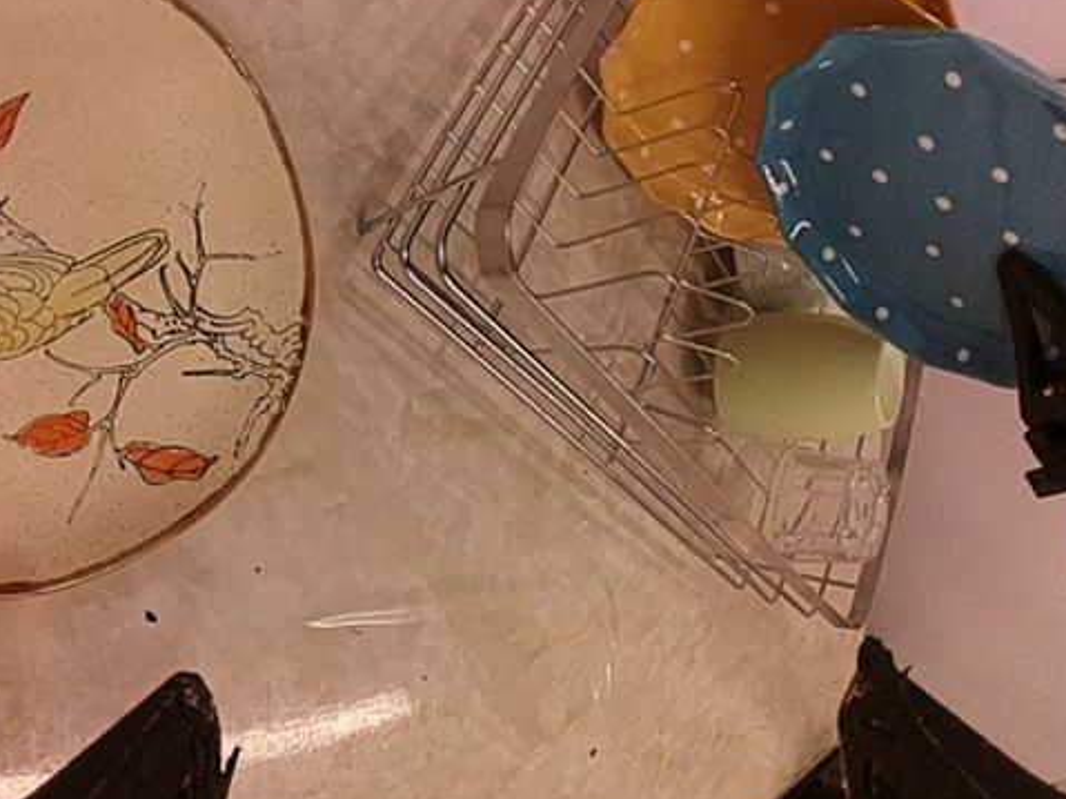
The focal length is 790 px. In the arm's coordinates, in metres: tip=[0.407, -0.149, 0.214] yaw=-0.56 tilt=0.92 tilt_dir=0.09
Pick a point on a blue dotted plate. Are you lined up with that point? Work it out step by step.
Blue dotted plate: pixel (920, 152)
Where the gripper would land, going straight down: (103, 513)
Offset right in the picture ≈ 0.258 m
Offset up in the picture ≈ 0.129 m
Picture right, in the arm's axes = (cos(yaw), sin(yaw)) = (cos(-0.56), sin(-0.56)) = (0.847, -0.531)
Picture up, in the arm's axes = (-sin(yaw), cos(yaw)) = (0.531, 0.847)
Move = offset right × picture right + offset up × picture up = 0.258 × (0.847, -0.531) + 0.129 × (0.531, 0.847) = (0.287, -0.028) m
Goal = tip + move = (0.407, -0.149) + (0.287, -0.028) = (0.694, -0.177) m
Distance to move = √(0.287² + (-0.028)²) = 0.288 m
Lined up (within 0.02 m)? 0.288 ≥ 0.02, so no
